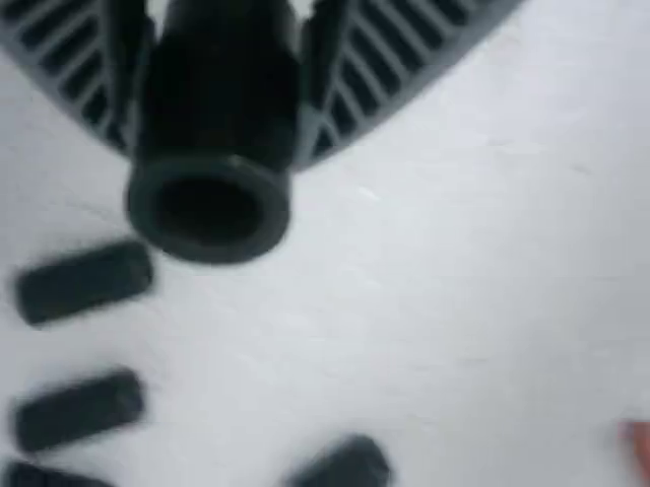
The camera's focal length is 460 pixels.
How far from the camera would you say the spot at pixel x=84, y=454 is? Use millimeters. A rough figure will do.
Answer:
I'd say 245 millimeters.
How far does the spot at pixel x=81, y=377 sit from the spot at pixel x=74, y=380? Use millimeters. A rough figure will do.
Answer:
The distance is about 4 millimeters.
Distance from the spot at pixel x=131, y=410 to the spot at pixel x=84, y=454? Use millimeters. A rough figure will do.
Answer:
Estimated: 33 millimeters.
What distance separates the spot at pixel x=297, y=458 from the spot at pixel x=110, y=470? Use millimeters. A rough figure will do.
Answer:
Around 99 millimeters, point to point.
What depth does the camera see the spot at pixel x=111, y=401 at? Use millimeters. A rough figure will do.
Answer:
It's roughly 251 millimeters from the lens.
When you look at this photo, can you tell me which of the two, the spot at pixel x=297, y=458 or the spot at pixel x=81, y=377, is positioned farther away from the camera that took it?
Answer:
The spot at pixel x=81, y=377 is further away.
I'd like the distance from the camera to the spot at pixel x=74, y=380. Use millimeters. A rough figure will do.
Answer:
The depth is 262 millimeters.
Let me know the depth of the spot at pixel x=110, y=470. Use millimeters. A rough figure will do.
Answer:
239 millimeters.
